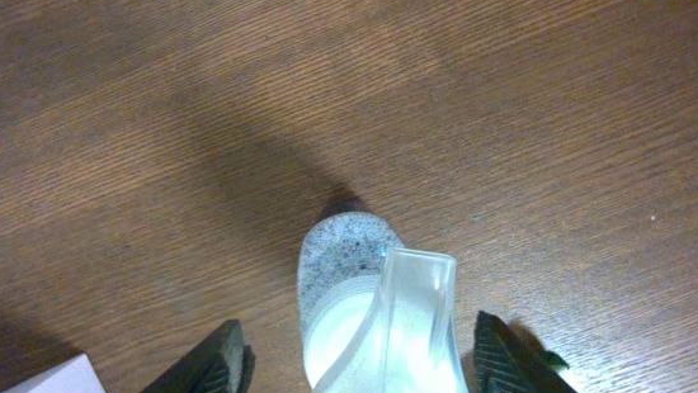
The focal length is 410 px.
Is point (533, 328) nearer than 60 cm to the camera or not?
yes
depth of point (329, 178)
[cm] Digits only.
24.4
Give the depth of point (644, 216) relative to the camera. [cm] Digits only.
24.9
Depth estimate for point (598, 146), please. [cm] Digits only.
24.7
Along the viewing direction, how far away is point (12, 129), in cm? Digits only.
23.9
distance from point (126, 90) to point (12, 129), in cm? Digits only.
7.2
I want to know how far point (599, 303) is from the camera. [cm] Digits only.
25.0
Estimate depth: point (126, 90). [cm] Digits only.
24.0
